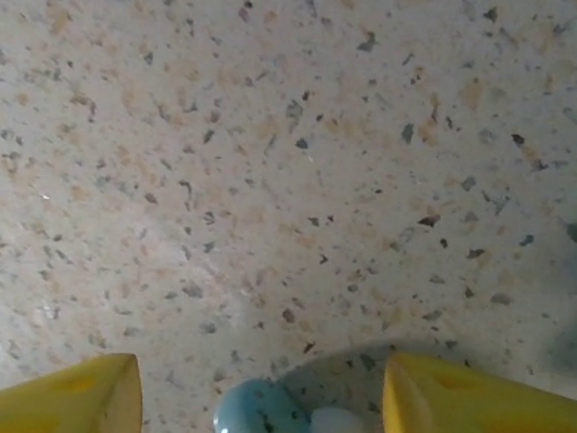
- range to the spot at <420, 331>: 104 mm.
- range to the spot at <273, 22>: 105 mm.
- range to the spot at <473, 300>: 101 mm.
- range to the spot at <71, 399>: 75 mm.
